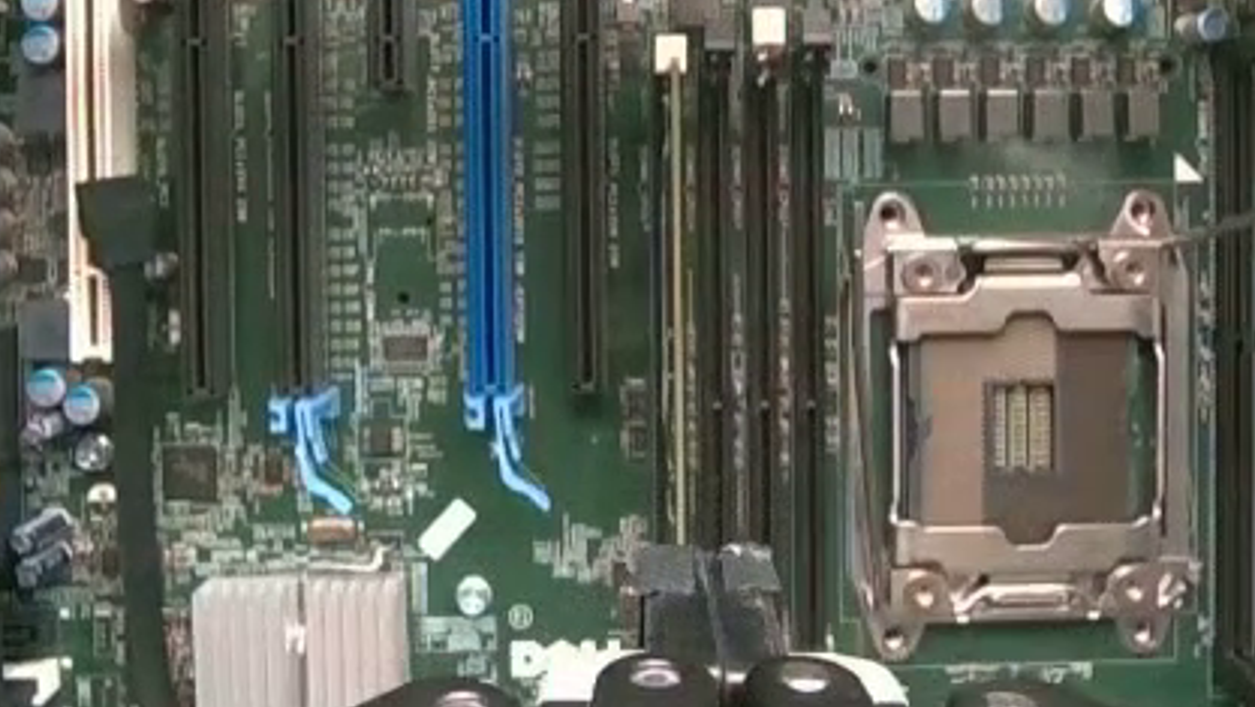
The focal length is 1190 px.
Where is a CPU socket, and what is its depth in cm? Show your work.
Location: (1021, 365)
Edges: (1016, 239), (1025, 621)
Size in pixels = √((1025 − 1016)² + (621 − 239)²) = 382 px
True size ≈ 8.4 cm
Depth = focal length × true size ÷ size in pixels = 1190 × 8.4 ÷ 382 = 26.2 cm
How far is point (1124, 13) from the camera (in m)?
0.253
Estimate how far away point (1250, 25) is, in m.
0.259
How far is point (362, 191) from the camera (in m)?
0.258
